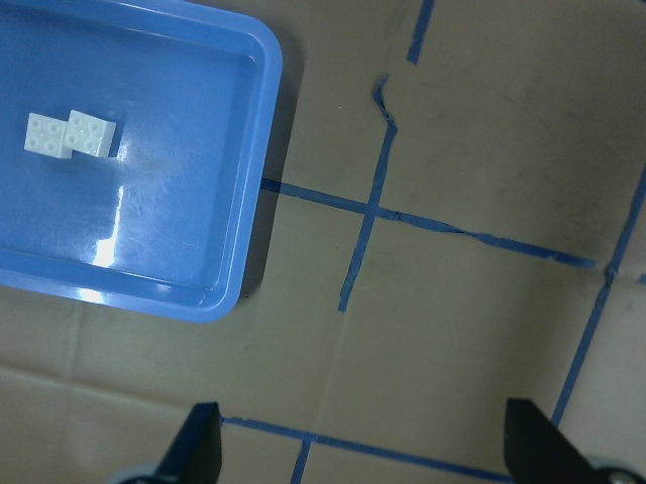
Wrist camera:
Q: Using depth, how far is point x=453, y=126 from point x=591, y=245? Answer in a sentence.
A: The segment joining point x=453, y=126 and point x=591, y=245 has a length of 0.172 m.
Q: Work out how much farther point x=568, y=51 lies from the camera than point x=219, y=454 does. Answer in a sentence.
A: With point x=219, y=454 set to zero depth, point x=568, y=51 sits at 0.259 m.
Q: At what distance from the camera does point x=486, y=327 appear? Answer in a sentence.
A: The photo places point x=486, y=327 at a depth of 0.452 m.
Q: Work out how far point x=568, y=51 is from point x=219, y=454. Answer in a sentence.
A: The real-world distance between point x=568, y=51 and point x=219, y=454 is approximately 0.425 m.
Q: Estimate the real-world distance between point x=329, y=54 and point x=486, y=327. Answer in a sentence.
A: The distance from point x=329, y=54 to point x=486, y=327 is 0.291 m.
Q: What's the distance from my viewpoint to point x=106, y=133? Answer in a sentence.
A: The range from the camera to point x=106, y=133 is 0.406 m.
